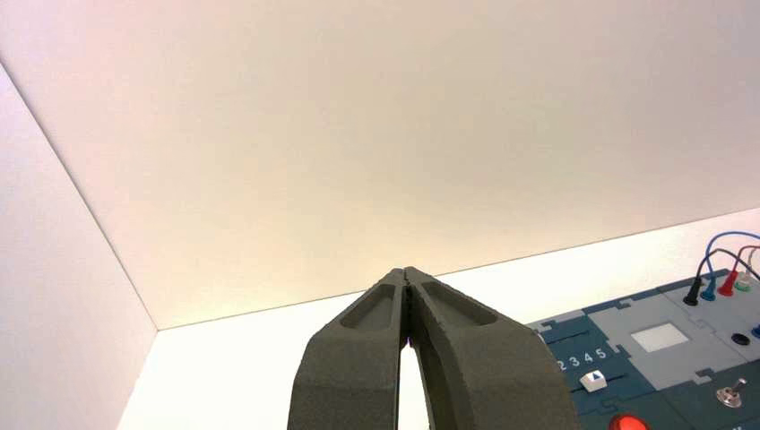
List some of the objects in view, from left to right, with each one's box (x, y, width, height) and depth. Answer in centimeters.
1. grey control panel board: [528, 280, 232, 150]; 38.5 cm
2. metal toggle switch: [716, 378, 31, 30]; 34.1 cm

